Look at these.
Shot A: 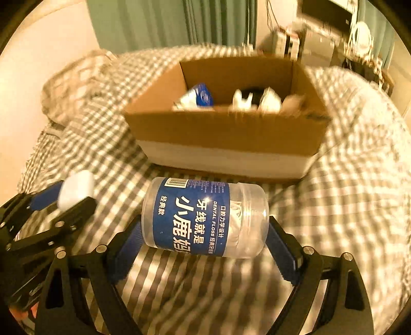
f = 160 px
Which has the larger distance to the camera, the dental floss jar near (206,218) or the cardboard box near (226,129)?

the cardboard box

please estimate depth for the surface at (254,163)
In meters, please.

I'd say 0.161 m.

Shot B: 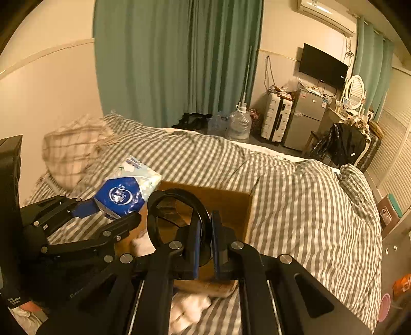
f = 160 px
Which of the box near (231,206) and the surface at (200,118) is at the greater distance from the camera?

I'd go with the surface at (200,118).

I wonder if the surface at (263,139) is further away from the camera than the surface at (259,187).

yes

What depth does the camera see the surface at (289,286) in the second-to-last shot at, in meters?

I'd estimate 0.086 m.

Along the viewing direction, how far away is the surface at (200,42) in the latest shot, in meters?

That's 1.561 m.

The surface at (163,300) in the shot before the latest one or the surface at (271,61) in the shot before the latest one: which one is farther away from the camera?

The surface at (271,61) in the shot before the latest one is the more distant one.

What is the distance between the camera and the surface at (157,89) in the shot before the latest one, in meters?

It's 0.212 m away.

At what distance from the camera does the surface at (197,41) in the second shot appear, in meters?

I'd say 1.540 m.

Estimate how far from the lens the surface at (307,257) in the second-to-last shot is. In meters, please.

0.062 m.

